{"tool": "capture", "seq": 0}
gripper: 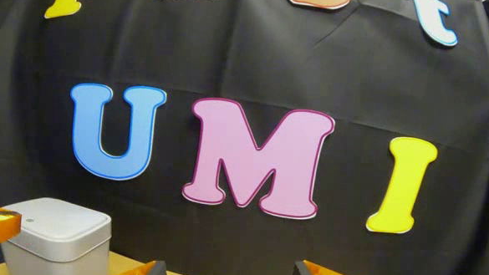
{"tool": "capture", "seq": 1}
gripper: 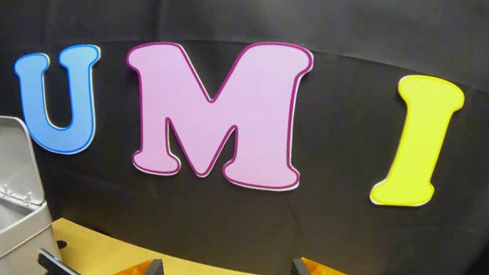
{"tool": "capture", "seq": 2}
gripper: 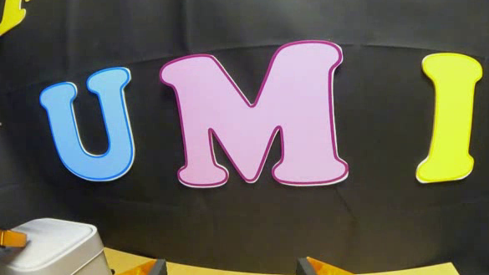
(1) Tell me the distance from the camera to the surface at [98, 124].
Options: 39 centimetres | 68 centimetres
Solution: 68 centimetres
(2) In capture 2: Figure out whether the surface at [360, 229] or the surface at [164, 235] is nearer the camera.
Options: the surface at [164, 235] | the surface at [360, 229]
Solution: the surface at [360, 229]
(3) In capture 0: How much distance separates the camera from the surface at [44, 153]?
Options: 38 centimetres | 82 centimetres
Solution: 82 centimetres
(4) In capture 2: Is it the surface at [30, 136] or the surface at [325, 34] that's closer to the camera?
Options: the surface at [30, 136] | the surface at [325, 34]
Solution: the surface at [325, 34]
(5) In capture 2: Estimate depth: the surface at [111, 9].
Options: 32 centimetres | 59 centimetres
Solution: 59 centimetres
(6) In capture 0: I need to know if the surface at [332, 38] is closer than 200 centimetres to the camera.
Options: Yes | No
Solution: Yes
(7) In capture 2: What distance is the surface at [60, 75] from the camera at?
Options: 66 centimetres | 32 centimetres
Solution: 66 centimetres
